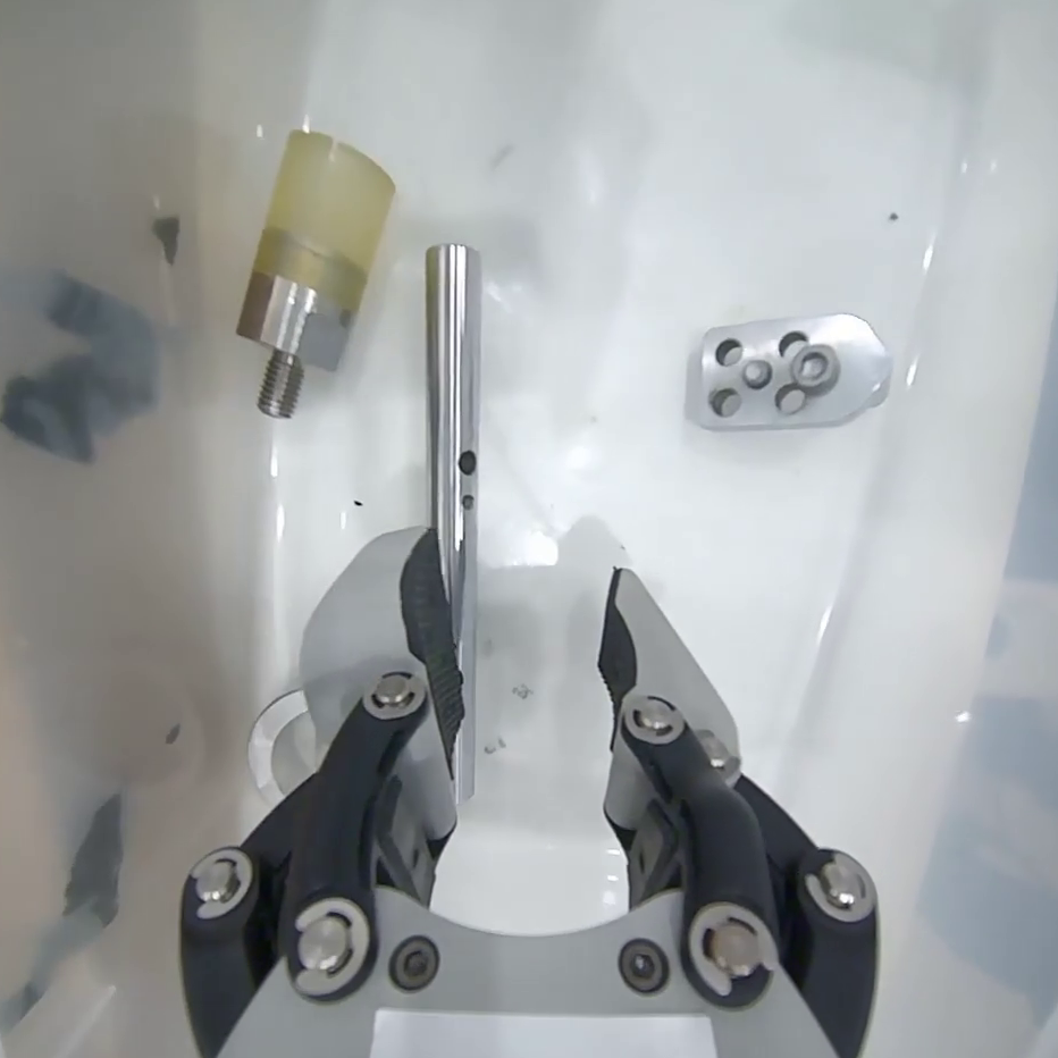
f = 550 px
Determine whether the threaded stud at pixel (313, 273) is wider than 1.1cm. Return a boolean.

True

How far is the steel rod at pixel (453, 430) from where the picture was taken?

0.134m.

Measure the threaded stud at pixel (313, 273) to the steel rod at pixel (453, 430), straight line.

0.045m.

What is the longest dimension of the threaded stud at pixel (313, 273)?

0.060m.

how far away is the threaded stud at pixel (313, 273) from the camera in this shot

0.115m.

